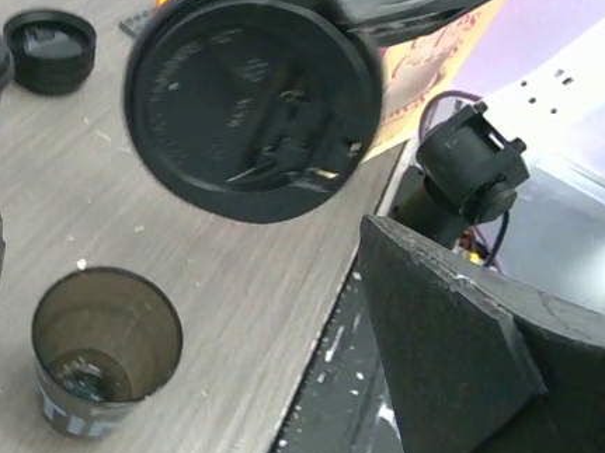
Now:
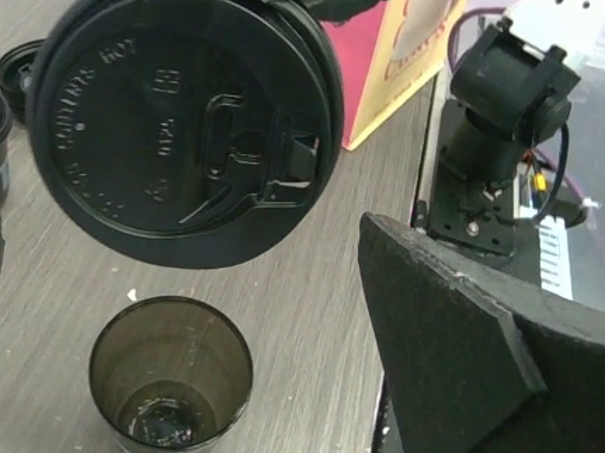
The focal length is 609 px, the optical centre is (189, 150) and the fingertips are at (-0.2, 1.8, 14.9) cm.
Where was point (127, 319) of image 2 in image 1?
[77, 281]
